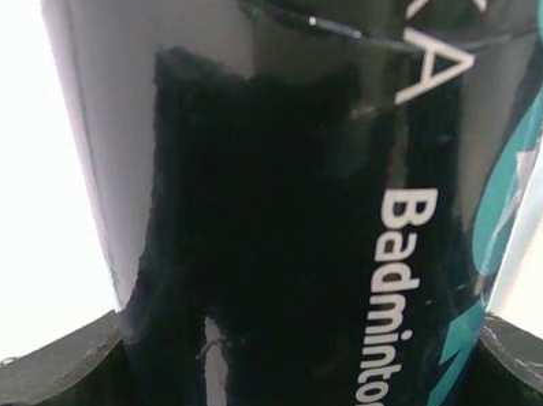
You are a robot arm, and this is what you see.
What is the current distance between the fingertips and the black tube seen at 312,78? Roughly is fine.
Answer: 0.10 meters
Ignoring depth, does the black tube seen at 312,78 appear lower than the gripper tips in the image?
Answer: no
